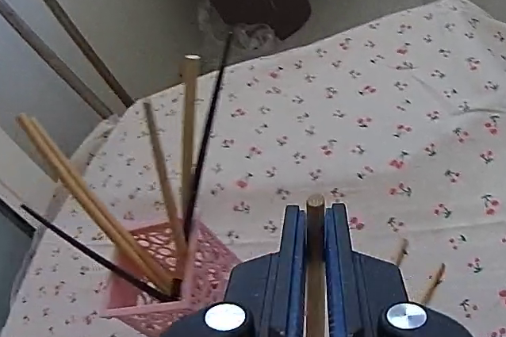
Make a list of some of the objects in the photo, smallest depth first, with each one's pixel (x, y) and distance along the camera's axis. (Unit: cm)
wooden broom stick: [189, 70]; 28.7 cm
wooden broom stick: [57, 161]; 32.4 cm
clear plastic bag: [249, 41]; 105.2 cm

